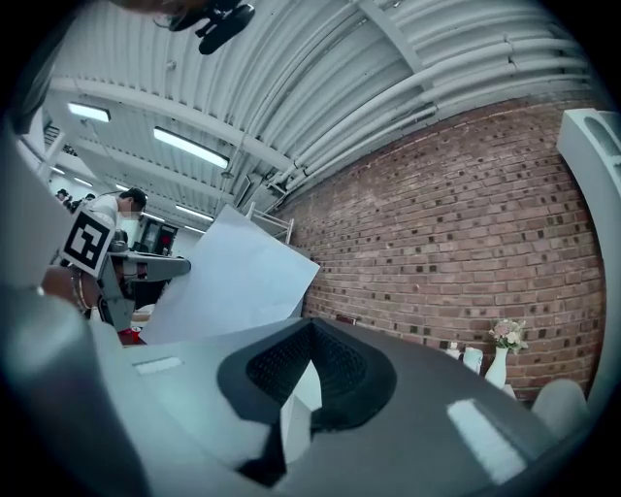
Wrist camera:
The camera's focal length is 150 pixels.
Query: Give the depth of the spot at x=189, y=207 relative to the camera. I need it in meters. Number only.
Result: 3.943
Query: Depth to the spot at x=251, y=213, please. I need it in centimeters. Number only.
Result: 161.9
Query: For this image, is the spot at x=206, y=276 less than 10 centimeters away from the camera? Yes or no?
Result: No.
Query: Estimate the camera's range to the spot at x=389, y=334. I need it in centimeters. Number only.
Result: 74.4
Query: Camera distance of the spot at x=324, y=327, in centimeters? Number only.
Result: 9.0
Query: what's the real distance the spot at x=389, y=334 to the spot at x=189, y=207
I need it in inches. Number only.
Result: 230.1
